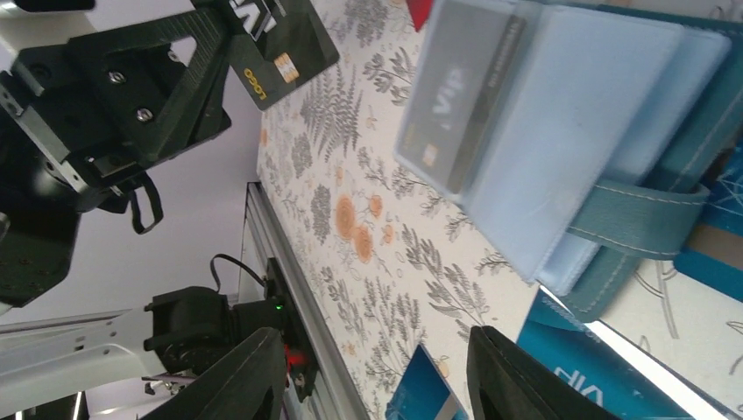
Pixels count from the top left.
If the image were mirrored left-to-right, which side would the black VIP card at pixel [282, 48] be on relative to the blue VIP card at pixel [424, 400], left or right?
1. right
2. left
Answer:
1
If the arm was aimed at the black VIP card at pixel [282, 48] but stopped at the blue VIP card at pixel [424, 400], on which side of its target did it miss, right or left?
1. right
2. left
Answer:
1
If a depth map placed the black VIP card at pixel [282, 48] at the distance where the blue VIP card at pixel [424, 400] really is, would the mapped distance for the black VIP card at pixel [282, 48] be too high or too low?
1. too low
2. too high
Answer:
2
With a depth crop keeping only points farther than some threshold, which of the black VIP card at pixel [282, 48] or the blue VIP card at pixel [424, 400] could be kept while the other is removed?
1. the blue VIP card
2. the black VIP card
Answer:
1
